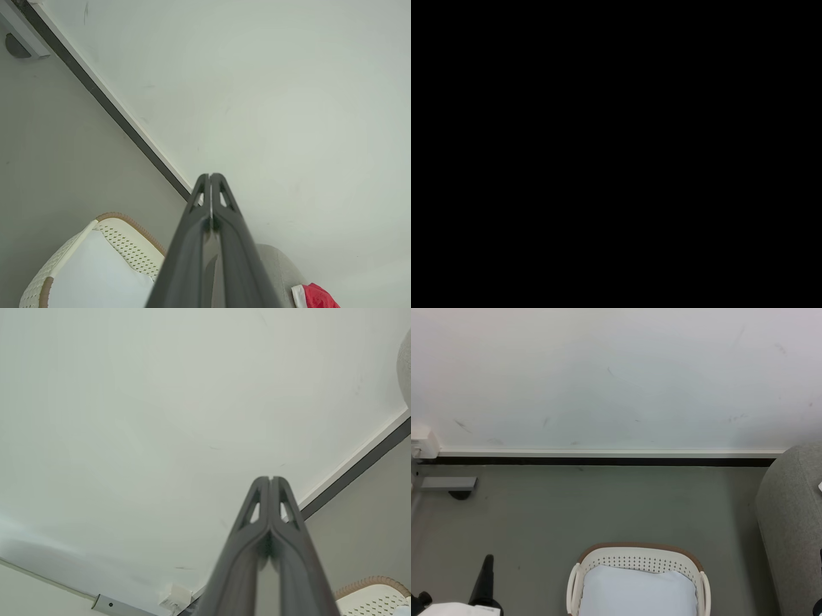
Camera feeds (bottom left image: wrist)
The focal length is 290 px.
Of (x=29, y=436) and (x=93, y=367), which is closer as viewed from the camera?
(x=93, y=367)

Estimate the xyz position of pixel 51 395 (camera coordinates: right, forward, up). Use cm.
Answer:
(-35.3, 76.9, 15.4)

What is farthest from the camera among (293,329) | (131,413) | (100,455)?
(100,455)

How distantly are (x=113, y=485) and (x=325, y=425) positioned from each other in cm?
60.9

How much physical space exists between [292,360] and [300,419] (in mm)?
147

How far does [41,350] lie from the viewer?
0.71 meters

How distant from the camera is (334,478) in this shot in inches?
29.72

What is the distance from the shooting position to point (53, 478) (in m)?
0.91

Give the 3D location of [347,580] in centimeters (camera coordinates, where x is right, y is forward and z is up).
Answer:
(32.2, 61.1, -27.6)

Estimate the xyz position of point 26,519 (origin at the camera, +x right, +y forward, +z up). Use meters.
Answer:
(-0.542, 1.015, -0.177)

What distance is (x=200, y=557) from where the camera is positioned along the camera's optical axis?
1016 mm

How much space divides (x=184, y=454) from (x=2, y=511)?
2.011 ft

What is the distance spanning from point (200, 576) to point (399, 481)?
756 millimetres

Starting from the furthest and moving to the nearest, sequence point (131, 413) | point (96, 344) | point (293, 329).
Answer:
point (131, 413) → point (96, 344) → point (293, 329)

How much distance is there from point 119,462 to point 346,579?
2.133 ft

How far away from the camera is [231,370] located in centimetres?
66.3

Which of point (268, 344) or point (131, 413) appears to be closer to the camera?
point (268, 344)

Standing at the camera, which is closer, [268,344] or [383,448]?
[268,344]

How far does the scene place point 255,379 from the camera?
66.3cm

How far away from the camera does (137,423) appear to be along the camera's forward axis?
2.537 ft

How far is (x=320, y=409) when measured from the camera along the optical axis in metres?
0.67

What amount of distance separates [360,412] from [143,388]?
524 millimetres

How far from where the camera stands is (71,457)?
0.86 metres
